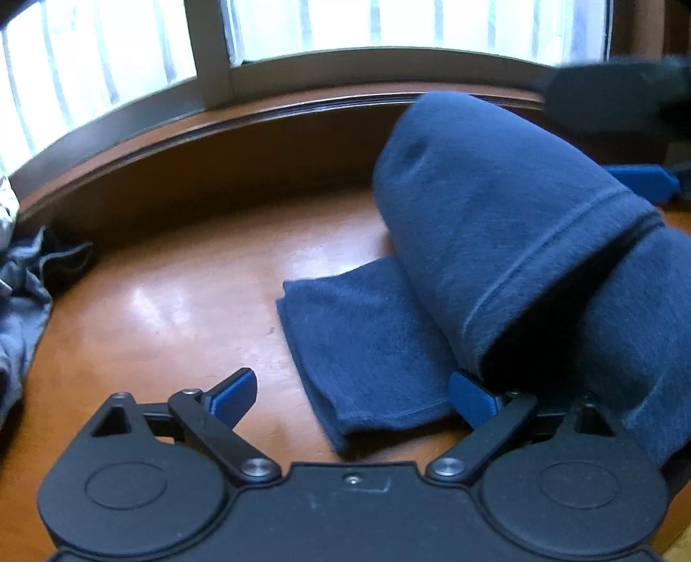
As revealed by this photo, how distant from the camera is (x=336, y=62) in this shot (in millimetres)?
348

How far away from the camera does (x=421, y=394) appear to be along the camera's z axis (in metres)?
0.174

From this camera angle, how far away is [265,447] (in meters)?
0.167

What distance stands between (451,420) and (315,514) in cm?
14.2

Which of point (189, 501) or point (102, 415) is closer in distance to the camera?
point (189, 501)

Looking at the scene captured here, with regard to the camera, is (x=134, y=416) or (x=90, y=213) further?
(x=90, y=213)

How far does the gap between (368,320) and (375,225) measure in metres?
0.125

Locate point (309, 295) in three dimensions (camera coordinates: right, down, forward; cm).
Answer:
(-3.1, 0.4, 22.5)

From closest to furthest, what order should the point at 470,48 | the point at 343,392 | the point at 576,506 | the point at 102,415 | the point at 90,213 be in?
the point at 576,506, the point at 102,415, the point at 343,392, the point at 90,213, the point at 470,48

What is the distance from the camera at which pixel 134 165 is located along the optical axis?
26.7cm

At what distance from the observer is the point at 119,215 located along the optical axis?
300mm

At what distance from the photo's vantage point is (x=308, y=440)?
169 millimetres

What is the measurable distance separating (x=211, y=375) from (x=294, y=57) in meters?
0.383

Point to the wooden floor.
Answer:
(181, 293)

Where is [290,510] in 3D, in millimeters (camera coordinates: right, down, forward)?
(-11, 39, 46)

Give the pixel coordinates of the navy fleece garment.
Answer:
(497, 225)

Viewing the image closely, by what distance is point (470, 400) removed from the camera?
110 mm

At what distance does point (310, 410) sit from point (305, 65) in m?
0.398

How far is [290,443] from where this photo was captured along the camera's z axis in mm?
169
